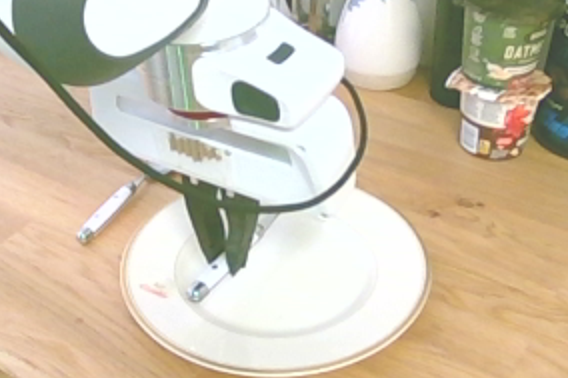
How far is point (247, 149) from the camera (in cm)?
51.3
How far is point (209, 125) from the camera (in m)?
0.521
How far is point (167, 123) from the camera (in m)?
0.540
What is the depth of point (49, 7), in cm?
35.3
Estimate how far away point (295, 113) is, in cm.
45.4
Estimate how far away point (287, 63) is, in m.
0.468
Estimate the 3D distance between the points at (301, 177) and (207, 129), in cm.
7.4
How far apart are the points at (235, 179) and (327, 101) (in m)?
0.088
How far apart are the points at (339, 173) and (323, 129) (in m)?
0.035
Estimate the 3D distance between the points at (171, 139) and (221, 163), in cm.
4.2
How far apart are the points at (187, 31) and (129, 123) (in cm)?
16.7
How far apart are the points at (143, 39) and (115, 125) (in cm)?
19.3
